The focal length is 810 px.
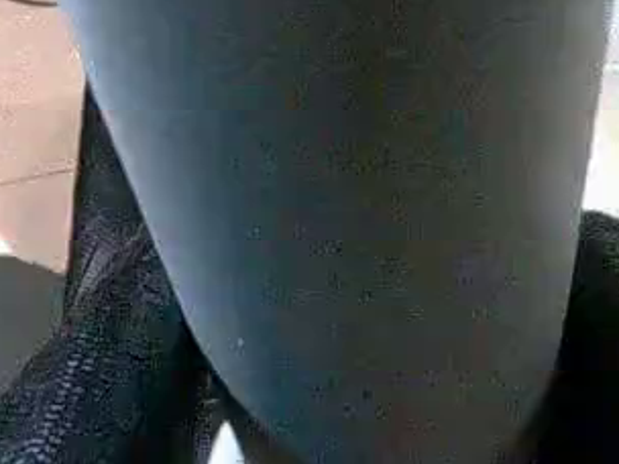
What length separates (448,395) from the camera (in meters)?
0.083

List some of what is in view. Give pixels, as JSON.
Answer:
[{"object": "long white tapered tube leg", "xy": [330, 72]}]

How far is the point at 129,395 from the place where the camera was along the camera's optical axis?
0.258 feet

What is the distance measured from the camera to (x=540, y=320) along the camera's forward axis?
81 millimetres

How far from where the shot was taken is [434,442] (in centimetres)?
8.8

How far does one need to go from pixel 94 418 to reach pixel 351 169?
3.4cm

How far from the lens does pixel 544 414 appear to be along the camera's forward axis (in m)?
0.091

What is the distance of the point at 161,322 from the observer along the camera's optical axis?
8.9cm

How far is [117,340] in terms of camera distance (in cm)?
8.4

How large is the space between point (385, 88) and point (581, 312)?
44 mm

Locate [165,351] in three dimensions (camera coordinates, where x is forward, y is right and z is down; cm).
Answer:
(8.6, -1.5, 1.3)

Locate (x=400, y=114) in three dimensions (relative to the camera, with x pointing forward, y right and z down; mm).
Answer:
(60, 7, -9)

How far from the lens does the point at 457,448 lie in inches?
3.50
